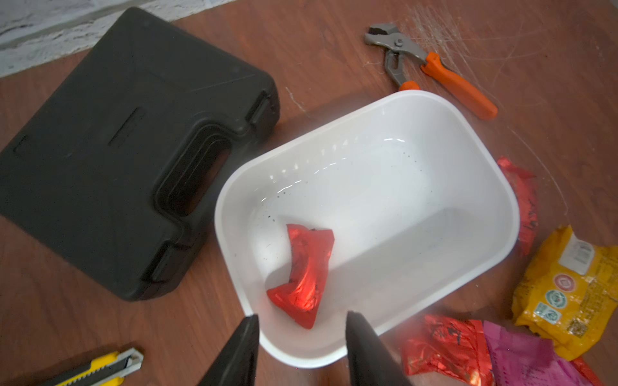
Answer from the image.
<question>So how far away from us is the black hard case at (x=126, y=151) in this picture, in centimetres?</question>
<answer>Around 20.1 centimetres</answer>
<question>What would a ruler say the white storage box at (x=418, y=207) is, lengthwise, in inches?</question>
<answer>Around 9.9 inches</answer>
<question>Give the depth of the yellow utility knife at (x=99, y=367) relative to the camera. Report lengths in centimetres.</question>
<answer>Around 20.8 centimetres</answer>
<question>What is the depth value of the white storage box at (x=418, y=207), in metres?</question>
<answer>Around 0.250 metres</answer>
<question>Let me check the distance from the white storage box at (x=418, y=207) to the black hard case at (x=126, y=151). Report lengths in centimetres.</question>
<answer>Around 30.6 centimetres</answer>
